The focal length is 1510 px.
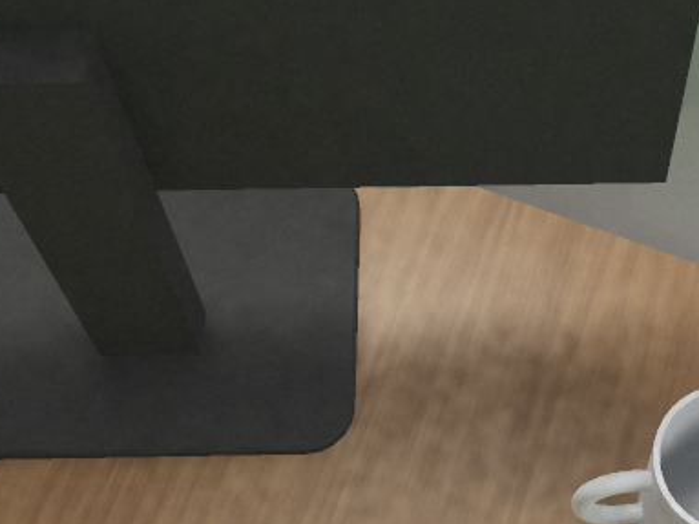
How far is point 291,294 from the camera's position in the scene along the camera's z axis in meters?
0.84

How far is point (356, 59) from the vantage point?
61.7 centimetres

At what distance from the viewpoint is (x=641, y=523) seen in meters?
0.77

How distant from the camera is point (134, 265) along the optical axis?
735 millimetres

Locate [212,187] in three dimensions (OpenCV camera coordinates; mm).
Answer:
(-64, -35, 718)

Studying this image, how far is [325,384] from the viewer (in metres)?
0.82

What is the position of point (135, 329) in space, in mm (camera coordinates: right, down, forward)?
(-110, 35, 804)

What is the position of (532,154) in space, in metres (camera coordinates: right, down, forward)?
(0.083, -0.049, 0.682)

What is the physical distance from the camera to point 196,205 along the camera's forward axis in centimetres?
87.3

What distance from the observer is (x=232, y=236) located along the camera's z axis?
862 mm

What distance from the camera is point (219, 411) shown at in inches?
32.15

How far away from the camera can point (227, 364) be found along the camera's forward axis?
0.83 m
